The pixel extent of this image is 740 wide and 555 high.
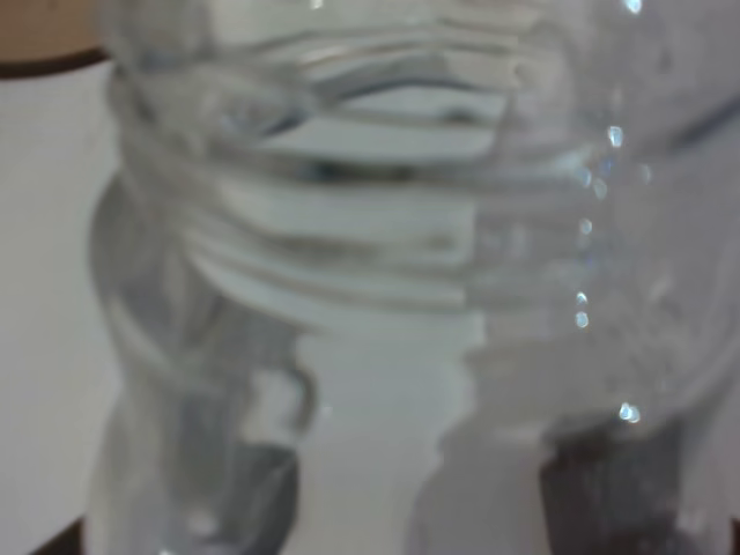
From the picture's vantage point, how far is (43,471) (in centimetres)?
28.4

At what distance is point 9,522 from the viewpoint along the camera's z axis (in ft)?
0.944

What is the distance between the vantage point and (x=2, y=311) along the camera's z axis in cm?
23.1

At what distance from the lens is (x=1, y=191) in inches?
8.06

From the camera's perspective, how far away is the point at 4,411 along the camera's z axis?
0.840 ft
